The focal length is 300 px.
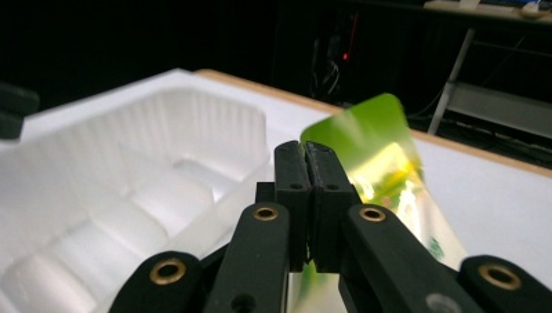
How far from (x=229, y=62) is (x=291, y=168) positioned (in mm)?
1563

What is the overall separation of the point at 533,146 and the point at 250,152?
199.5cm

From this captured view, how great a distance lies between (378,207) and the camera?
0.242 ft

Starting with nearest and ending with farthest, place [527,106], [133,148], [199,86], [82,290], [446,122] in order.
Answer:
[82,290] < [133,148] < [199,86] < [527,106] < [446,122]

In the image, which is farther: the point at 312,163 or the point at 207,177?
the point at 207,177

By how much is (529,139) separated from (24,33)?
2267 mm

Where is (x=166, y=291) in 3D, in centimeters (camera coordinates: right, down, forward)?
(-1.9, 2.4, 5.2)

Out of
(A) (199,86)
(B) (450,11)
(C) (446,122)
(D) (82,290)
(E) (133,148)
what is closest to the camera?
(D) (82,290)

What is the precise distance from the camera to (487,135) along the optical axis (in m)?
1.759

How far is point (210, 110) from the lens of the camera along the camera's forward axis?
1.078 feet

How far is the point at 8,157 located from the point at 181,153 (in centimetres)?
16.8

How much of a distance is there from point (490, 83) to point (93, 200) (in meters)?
1.681

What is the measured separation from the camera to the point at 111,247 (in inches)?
10.29

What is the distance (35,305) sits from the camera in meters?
0.217

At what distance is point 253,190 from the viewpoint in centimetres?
29.1

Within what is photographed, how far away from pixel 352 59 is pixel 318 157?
1918 millimetres

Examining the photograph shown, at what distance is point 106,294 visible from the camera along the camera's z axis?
226 millimetres

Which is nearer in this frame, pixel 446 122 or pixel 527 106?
pixel 527 106

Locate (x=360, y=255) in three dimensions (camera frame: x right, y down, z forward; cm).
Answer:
(1.8, 2.1, 6.4)

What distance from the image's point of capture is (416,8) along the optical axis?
0.944 metres

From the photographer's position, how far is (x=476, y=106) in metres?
1.440

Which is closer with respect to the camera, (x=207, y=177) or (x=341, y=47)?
(x=207, y=177)

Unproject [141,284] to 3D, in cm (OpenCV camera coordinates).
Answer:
(-2.4, 2.3, 5.4)
